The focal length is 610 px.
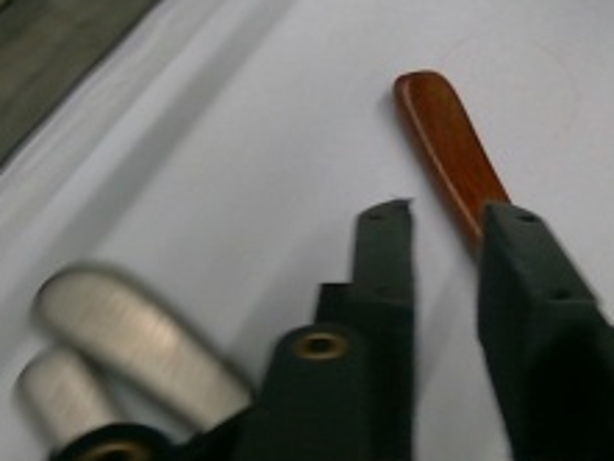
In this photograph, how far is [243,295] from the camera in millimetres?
136

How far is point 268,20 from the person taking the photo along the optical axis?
0.170m

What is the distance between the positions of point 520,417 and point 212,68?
12.2 cm

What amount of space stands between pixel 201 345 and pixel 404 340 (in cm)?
6.2

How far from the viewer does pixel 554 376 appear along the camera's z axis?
0.240 ft

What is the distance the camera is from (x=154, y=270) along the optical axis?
140mm

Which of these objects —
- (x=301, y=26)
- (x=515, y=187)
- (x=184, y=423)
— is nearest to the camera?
(x=184, y=423)

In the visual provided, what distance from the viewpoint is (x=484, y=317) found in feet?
0.310

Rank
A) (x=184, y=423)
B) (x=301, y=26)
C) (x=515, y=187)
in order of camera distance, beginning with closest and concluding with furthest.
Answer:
(x=184, y=423)
(x=515, y=187)
(x=301, y=26)

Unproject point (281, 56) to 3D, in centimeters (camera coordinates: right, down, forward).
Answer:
(-0.6, -4.7, 16.5)

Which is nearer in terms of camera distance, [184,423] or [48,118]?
[184,423]

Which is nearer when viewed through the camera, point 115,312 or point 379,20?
point 115,312

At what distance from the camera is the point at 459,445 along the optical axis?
4.77 inches

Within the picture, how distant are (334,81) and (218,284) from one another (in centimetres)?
6.3

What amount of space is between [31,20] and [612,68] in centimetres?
14.8

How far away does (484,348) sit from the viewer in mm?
94

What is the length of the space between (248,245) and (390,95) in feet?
0.182

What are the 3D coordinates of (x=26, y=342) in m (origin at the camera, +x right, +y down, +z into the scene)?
(-0.057, 0.023, 0.134)

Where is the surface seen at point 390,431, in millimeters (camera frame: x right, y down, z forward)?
(11, 26, 79)

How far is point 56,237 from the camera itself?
0.471 feet

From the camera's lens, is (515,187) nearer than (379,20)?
Yes

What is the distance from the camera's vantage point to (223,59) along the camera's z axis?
0.165m
